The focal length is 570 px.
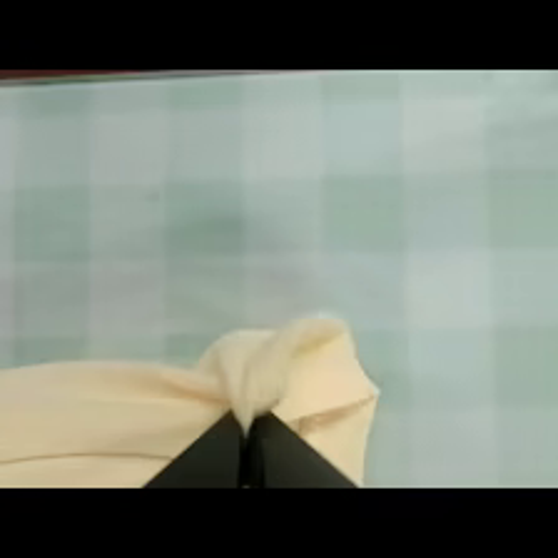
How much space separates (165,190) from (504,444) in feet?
0.695

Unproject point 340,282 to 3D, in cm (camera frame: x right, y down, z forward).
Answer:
(5.0, -1.4, 28.9)

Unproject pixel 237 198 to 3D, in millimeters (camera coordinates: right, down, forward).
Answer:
(-2, -58, 297)

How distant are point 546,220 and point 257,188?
5.69 inches

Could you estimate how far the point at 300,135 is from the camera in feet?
0.976

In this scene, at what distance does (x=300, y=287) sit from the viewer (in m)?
0.290

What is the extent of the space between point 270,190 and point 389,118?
72 millimetres

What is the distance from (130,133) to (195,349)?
0.395ft

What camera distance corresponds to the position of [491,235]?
0.285m

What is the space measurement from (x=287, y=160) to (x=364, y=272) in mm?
71

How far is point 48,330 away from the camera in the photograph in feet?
0.974

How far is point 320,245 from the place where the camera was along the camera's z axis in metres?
0.292

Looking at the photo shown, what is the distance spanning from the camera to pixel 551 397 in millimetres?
277

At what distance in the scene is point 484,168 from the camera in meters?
0.289

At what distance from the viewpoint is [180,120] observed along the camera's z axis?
30.2cm

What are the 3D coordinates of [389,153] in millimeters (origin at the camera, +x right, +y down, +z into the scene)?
(76, -81, 294)

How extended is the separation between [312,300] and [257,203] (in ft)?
0.191

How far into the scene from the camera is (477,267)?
0.284 m
